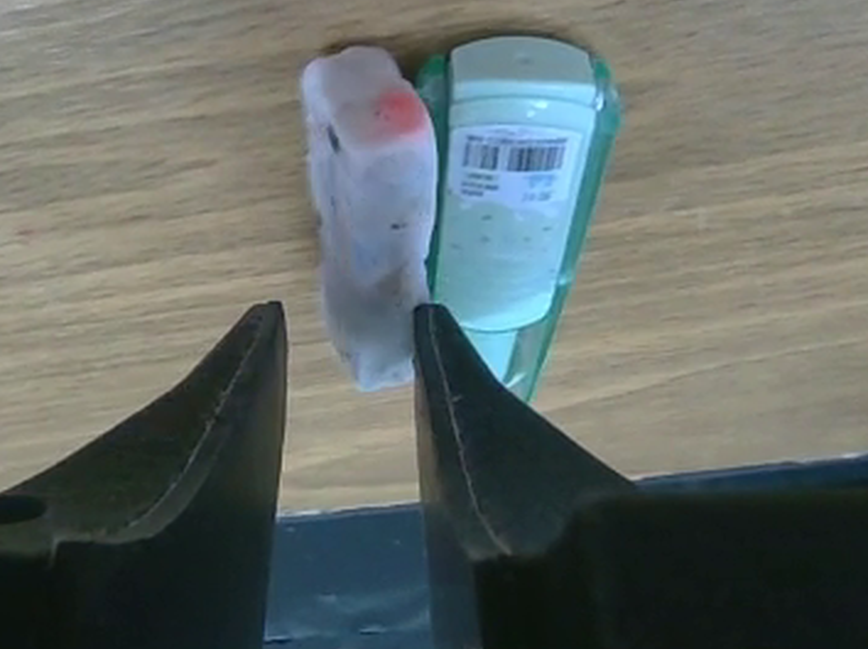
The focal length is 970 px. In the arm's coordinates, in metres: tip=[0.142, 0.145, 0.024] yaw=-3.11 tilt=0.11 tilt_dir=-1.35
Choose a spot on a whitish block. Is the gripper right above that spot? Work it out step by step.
Whitish block: at (373, 219)
Spot straight below the gripper: (347, 328)
Gap right in the image: about 0.004 m
Gap up in the image: about 0.029 m
Image right, in the arm's axes = (cos(yaw), sin(yaw)) = (cos(-3.11), sin(-3.11)) = (-1.000, -0.032)
Image up, in the arm's axes = (-sin(yaw), cos(yaw)) = (0.032, -1.000)
Move = gap right * image right + gap up * image up = 0.004 * (-1.000, -0.032) + 0.029 * (0.032, -1.000) = (-0.003, -0.029) m
Target = tip + move = (0.142, 0.145) + (-0.003, -0.029) = (0.139, 0.116) m
Length of the move = sqrt((-0.003)^2 + (-0.029)^2) = 0.029 m
Lined up (within 0.02 m)? 0.029 >= 0.02, so no
